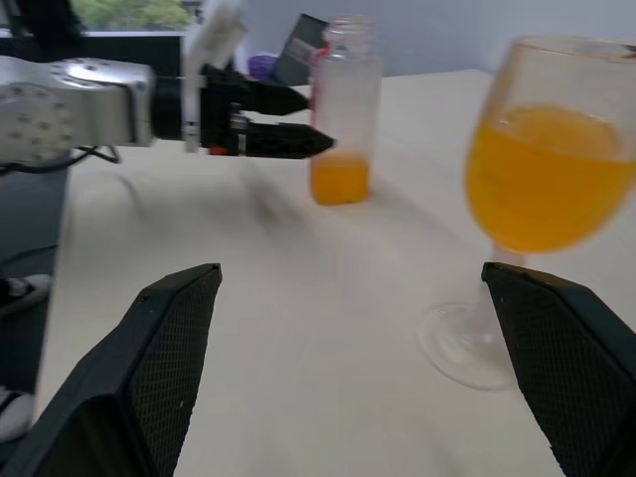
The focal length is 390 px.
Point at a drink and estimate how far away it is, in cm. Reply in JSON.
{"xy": [549, 178], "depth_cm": 14.9}
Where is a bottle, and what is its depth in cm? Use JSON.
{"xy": [345, 74], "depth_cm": 30.2}
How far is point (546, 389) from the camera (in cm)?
7.6
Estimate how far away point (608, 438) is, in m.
0.06
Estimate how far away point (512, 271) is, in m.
0.09
